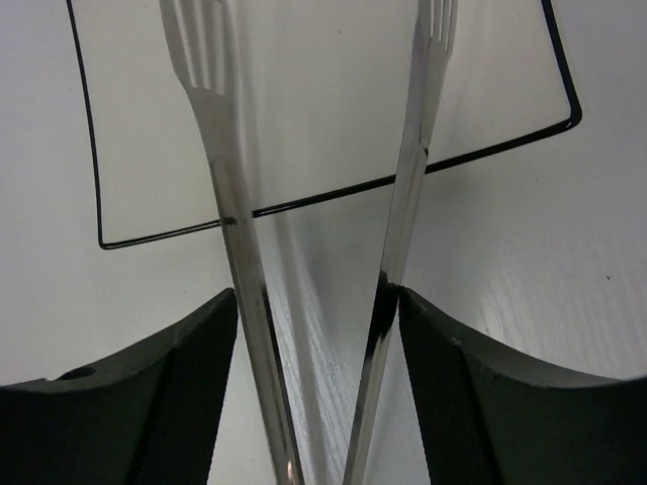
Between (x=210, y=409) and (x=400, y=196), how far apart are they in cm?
11.5

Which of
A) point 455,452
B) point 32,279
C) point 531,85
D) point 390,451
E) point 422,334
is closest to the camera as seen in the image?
point 455,452

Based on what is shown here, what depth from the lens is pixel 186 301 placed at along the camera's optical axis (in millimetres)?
206

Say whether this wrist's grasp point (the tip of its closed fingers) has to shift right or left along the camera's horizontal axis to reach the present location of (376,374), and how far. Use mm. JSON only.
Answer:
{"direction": "right", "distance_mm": 27}

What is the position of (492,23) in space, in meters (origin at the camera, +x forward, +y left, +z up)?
(0.161, -0.071, 0.091)

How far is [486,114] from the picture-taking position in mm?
164

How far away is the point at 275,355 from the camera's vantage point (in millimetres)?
194

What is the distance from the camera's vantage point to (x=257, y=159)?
0.190 metres

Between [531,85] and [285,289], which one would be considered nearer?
[531,85]

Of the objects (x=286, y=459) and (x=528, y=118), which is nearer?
(x=528, y=118)

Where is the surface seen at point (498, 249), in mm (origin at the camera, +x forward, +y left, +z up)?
(168, -75, -2)

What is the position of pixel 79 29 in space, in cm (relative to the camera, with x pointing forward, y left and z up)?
(21.3, 13.2, 11.6)

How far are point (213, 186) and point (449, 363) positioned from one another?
14.4cm

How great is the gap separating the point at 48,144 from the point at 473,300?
248 mm

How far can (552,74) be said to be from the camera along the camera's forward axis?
158 mm

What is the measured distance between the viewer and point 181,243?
8.12 inches

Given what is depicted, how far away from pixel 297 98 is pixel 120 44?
103 mm

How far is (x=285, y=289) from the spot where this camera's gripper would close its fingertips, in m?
0.046

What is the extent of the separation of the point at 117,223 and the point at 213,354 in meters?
0.131

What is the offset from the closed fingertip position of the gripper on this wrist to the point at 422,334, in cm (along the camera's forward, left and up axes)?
(-3.1, -3.2, -0.7)

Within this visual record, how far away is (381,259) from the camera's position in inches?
7.09

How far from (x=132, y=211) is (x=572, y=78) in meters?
0.214

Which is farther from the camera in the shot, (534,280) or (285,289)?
(285,289)

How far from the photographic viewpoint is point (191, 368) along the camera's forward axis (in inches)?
3.87

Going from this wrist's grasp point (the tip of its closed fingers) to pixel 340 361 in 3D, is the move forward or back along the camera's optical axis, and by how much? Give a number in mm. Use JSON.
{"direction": "forward", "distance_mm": 37}

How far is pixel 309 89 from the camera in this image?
182 mm

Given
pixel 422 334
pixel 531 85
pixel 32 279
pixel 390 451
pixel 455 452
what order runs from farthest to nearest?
pixel 32 279 > pixel 390 451 > pixel 531 85 > pixel 422 334 > pixel 455 452
